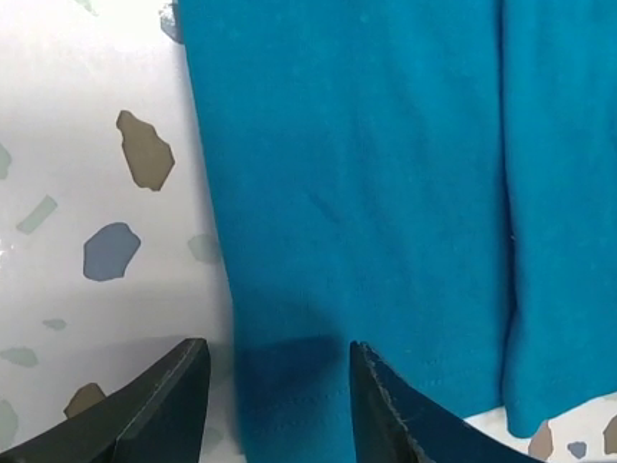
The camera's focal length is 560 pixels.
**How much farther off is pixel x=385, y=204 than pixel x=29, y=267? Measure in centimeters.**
2.9 cm

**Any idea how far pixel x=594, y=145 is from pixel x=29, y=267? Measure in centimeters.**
17.1 cm

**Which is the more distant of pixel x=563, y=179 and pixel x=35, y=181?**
Pixel x=563, y=179

